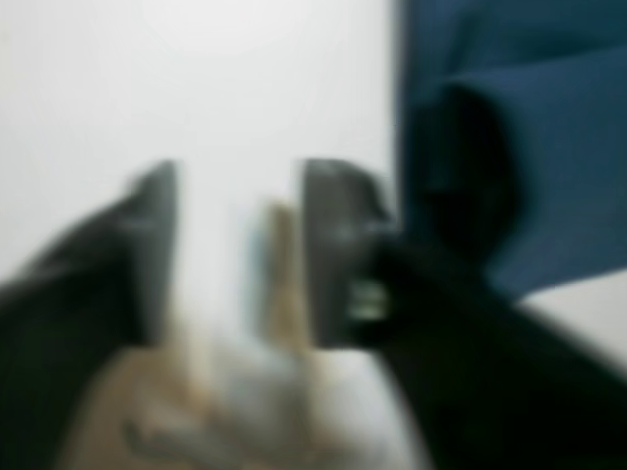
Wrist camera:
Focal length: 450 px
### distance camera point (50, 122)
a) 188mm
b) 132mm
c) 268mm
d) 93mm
b

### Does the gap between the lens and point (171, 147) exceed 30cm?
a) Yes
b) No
b

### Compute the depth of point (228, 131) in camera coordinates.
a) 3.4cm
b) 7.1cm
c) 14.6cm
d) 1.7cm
c

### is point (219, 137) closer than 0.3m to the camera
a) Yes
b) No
a

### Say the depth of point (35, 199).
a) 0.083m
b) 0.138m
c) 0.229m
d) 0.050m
b

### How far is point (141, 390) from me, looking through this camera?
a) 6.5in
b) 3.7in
a

